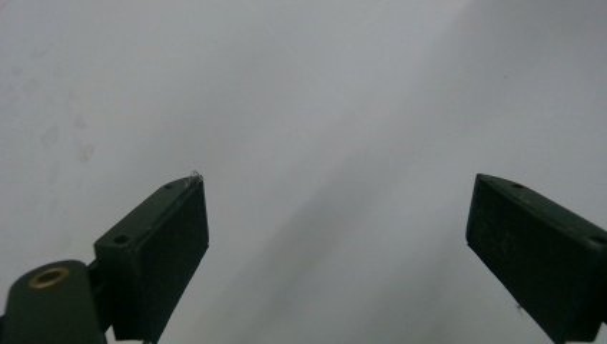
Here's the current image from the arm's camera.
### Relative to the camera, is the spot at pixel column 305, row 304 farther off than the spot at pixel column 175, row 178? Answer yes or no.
no

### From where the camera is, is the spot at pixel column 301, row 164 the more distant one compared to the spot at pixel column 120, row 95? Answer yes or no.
no

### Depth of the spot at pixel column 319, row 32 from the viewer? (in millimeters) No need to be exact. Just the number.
194

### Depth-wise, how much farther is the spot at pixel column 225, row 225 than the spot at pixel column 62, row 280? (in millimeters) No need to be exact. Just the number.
107

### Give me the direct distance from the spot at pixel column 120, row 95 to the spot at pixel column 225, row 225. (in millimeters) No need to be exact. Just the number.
114

